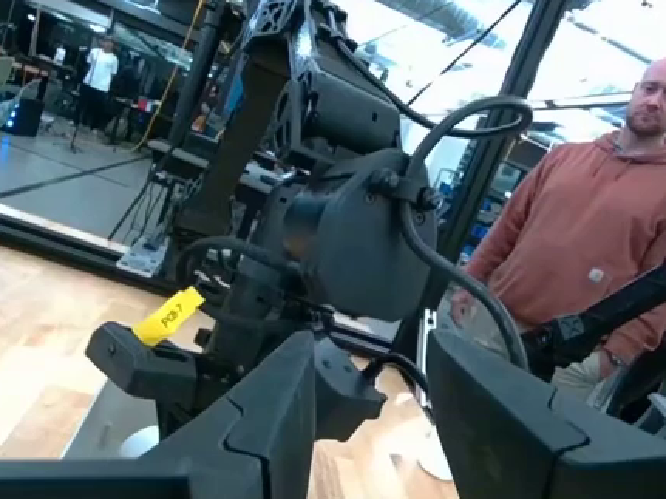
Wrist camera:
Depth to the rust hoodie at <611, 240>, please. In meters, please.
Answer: 1.36 m
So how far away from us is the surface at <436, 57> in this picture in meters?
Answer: 4.62 m
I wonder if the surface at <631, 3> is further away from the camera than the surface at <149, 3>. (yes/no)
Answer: No
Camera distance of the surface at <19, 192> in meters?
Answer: 3.26 m
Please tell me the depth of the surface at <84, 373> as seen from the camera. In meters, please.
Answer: 0.45 m
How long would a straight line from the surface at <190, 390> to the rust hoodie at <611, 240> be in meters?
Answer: 1.38 m
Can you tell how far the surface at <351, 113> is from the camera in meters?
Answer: 0.30 m
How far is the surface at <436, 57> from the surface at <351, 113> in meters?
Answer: 4.73 m
